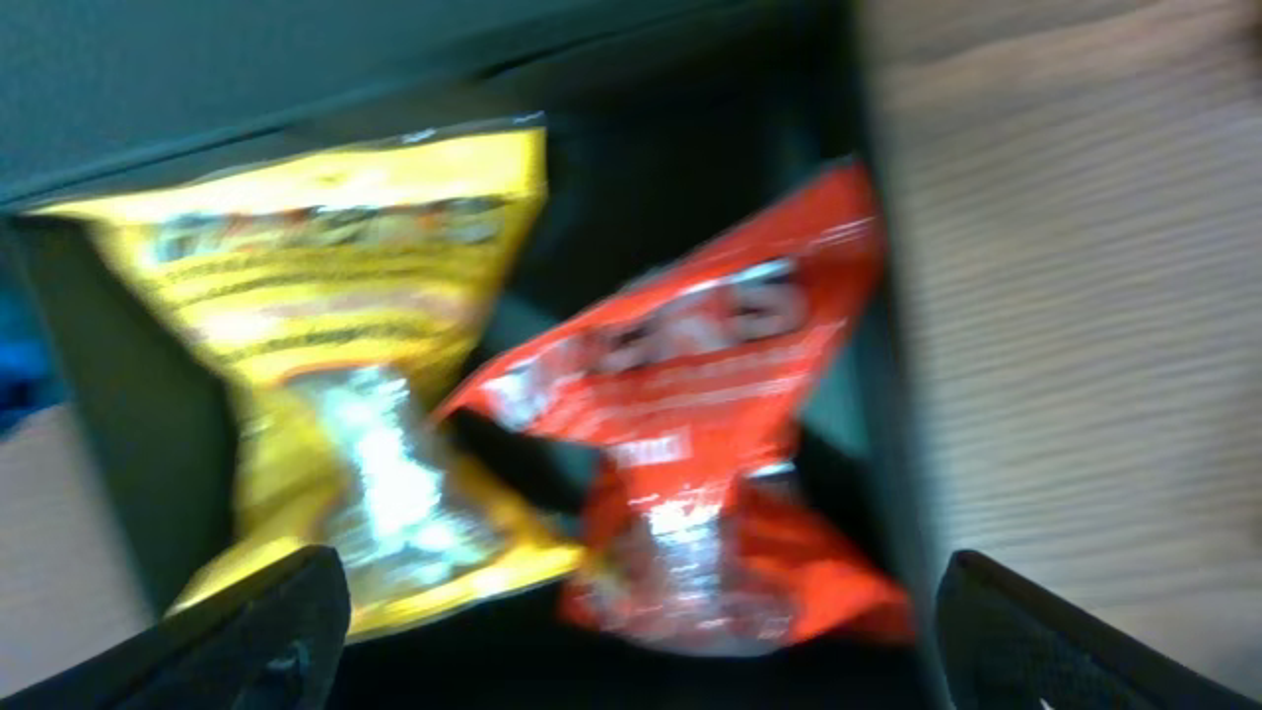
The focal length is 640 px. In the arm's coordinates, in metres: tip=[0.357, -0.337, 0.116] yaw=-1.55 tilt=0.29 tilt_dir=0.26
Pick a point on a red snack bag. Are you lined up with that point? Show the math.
Red snack bag: at (667, 377)
Where the gripper would land: (649, 459)
Gap right in the picture ≈ 0.003 m
Gap up in the picture ≈ 0.020 m
Picture right, in the arm's axes = (cos(yaw), sin(yaw)) = (cos(-1.55), sin(-1.55)) = (0.021, -1.000)
Picture up, in the arm's axes = (-sin(yaw), cos(yaw)) = (1.000, 0.021)
Move = gap right · picture right + gap up · picture up = 0.003 · (0.021, -1.000) + 0.020 · (1.000, 0.021) = (0.020, -0.003) m
Goal = tip + move = (0.357, -0.337) + (0.020, -0.003) = (0.377, -0.340) m
Length of the move = √(0.020² + (-0.003)²) = 0.02022 m
Lined up (within 0.02 m)? 0.02022 ≥ 0.02, so no
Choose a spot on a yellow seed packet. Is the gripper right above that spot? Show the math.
Yellow seed packet: at (318, 263)
Where the gripper would land: (649, 459)
Gap right in the picture ≈ -0.086 m
Gap up in the picture ≈ 0.044 m
Picture right, in the arm's axes = (cos(yaw), sin(yaw)) = (cos(-1.55), sin(-1.55)) = (0.021, -1.000)
Picture up, in the arm's axes = (-sin(yaw), cos(yaw)) = (1.000, 0.021)
Move = gap right · picture right + gap up · picture up = -0.086 · (0.021, -1.000) + 0.044 · (1.000, 0.021) = (0.042, 0.087) m
Goal = tip + move = (0.357, -0.337) + (0.042, 0.087) = (0.399, -0.250) m
Length of the move = √(0.042² + 0.087²) = 0.097 m
Lined up (within 0.02 m)? 0.097 ≥ 0.02, so no
